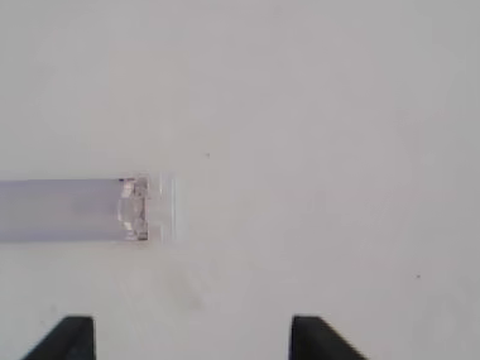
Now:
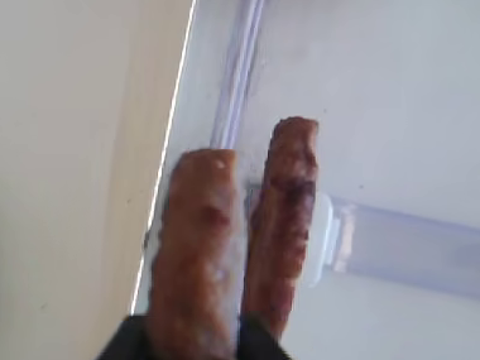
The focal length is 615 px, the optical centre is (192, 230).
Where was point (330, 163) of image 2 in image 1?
out of view
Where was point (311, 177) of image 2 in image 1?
out of view
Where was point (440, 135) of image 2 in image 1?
[37, 109]
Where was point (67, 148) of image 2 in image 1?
out of view
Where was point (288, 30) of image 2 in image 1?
out of view
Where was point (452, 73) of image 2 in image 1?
[34, 57]
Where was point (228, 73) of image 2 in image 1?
out of view
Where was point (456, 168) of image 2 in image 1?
[57, 134]
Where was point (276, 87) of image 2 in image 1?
out of view
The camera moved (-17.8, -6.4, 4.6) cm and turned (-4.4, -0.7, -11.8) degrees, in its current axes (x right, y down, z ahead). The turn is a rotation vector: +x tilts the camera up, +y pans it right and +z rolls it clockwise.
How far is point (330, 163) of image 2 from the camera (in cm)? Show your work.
Match in image 1: out of view, so can't triangulate
Depth by eye ≈ 29.2 cm
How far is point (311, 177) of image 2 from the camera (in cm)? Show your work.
Match in image 1: out of view, so can't triangulate
Depth by eye ≈ 20.4 cm
